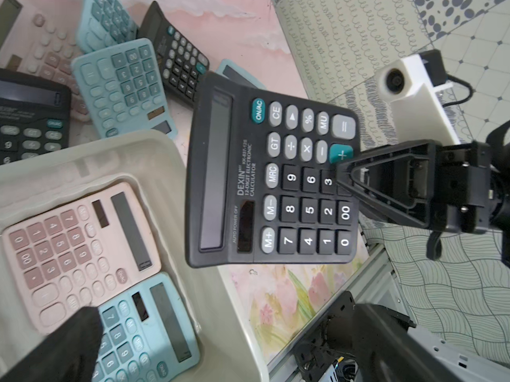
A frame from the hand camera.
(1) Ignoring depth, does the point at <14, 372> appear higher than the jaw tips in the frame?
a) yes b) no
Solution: b
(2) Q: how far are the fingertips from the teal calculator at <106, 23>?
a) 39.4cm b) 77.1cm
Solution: a
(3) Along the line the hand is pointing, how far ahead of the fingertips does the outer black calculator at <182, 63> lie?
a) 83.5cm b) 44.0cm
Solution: b
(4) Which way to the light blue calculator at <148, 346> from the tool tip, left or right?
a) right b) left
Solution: b
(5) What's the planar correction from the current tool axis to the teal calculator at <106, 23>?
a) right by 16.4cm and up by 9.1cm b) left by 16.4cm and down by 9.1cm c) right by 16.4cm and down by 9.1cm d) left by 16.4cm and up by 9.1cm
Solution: d
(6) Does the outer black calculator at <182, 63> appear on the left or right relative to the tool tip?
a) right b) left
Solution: b
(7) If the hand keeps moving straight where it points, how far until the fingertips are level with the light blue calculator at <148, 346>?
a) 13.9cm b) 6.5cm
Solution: a
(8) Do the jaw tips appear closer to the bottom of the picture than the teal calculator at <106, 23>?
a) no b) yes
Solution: b
